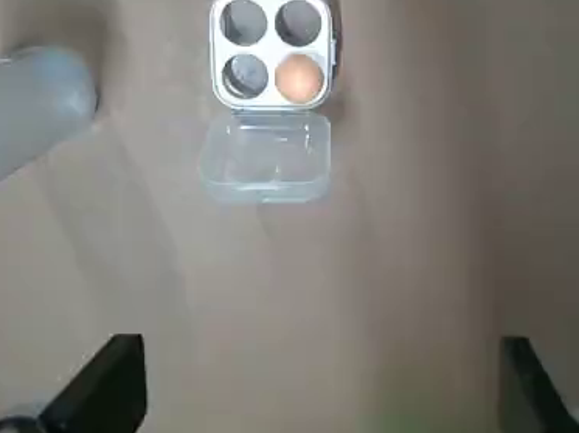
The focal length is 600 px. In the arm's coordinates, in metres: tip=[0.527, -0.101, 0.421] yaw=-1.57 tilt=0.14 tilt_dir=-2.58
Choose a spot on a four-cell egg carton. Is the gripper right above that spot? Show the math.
Four-cell egg carton: pixel (270, 51)
Going straight down, the gripper lands at: (322, 100)
Offset right in the picture ≈ -0.045 m
Offset up in the picture ≈ 0.042 m
Picture right, in the arm's axes = (cos(yaw), sin(yaw)) = (cos(-1.57), sin(-1.57)) = (0.001, -1.000)
Picture up, in the arm's axes = (-sin(yaw), cos(yaw)) = (1.000, 0.001)
Move = offset right · picture right + offset up · picture up = -0.045 · (0.001, -1.000) + 0.042 · (1.000, 0.001) = (0.042, 0.045) m
New position = tip + move = (0.527, -0.101) + (0.042, 0.045) = (0.569, -0.056) m
Distance to move = √(0.042² + 0.045²) = 0.062 m
Lined up (within 0.02 m)? 0.062 ≥ 0.02, so no
